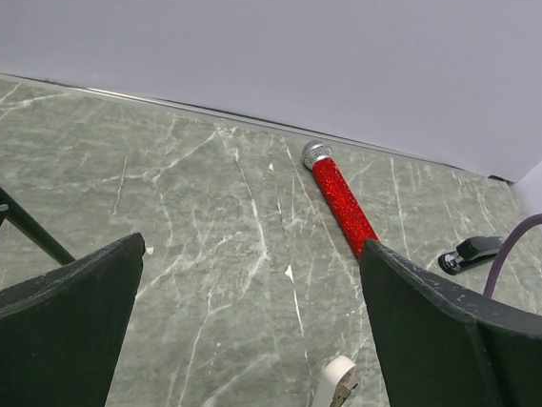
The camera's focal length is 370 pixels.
Given 30 centimetres, is the surface at 421,234 nearer the camera than that? Answer in JSON.

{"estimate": false}

Give me the depth of the surface at 415,185. [cm] Answer in JSON.

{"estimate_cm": 72.8}

What's the distance from my viewpoint to the surface at 65,94 (cm)? Answer in JSON.

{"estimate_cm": 55.7}

